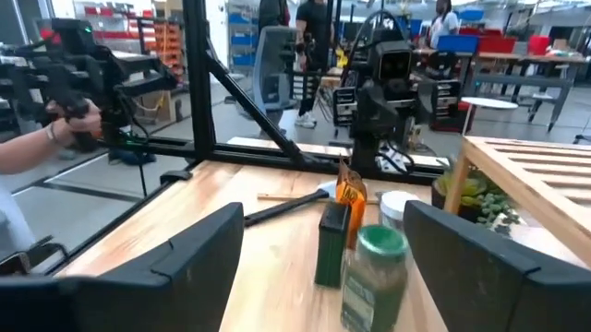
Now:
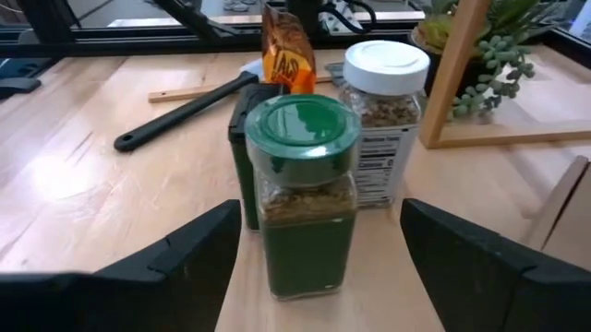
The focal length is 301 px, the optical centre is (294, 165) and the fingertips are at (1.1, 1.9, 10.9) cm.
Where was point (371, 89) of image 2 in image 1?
[392, 216]
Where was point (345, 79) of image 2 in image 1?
[381, 209]
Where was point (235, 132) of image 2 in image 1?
[323, 225]
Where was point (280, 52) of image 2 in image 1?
[347, 186]
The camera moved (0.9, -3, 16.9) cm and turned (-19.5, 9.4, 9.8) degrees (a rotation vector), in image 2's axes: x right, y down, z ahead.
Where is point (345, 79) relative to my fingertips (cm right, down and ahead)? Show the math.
Same point in image 1: (381, 209)
Lens distortion: small
Corrected for the turn = (381, 209) rotated by (19.5, -9.4, -9.8) degrees = (327, 95)
Disparity in x = 327 - 345 = -18 px
Pixels from centre = 327 - 294 = 33 px
Depth = (focal length * move right - pixels from centre * move ahead) / disparity = (301 * 0.9 - 33 * 16.9) / (-18) = (270.9 - 557.7) / (-18) = -286.8 / (-18) = 15.9 cm
Right of the camera = (x - centre x) * depth / focal length = (345 - 294) * 15.9 / 301 = 2.7 cm
Down from the camera = (y - centre y) * depth / focal length = (79 - 165) * 15.9 / 301 = -4.5 cm
From the fingertips = (right, down, depth) - fingertips = (2.7, -4.5, 15.9) - (1.1, 1.9, 10.9) = (1.6, -6.4, 5.0) cm
If I closed now, would that point be between the fingertips? no
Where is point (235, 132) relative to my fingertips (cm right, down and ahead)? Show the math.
Same point in image 1: (323, 225)
Lens distortion: small
Corrected for the turn = (323, 225) rotated by (19.5, -9.4, -9.8) degrees = (274, 120)
Disparity in x = 274 - 235 = 39 px
Pixels from centre = 274 - 294 = -20 px
Depth = (focal length * move right - pixels from centre * move ahead) / disparity = (301 * 0.9 - (-20) * 16.9) / 39 = (270.9 - (-338)) / 39 = 608.9 / 39 = 15.6 cm
Right of the camera = (x - centre x) * depth / focal length = (235 - 294) * 15.6 / 301 = -3.1 cm
Down from the camera = (y - centre y) * depth / focal length = (132 - 165) * 15.6 / 301 = -1.7 cm
From the fingertips = (right, down, depth) - fingertips = (-3.1, -1.7, 15.6) - (1.1, 1.9, 10.9) = (-4.2, -3.6, 4.7) cm
If I closed now, would that point be between the fingertips? no
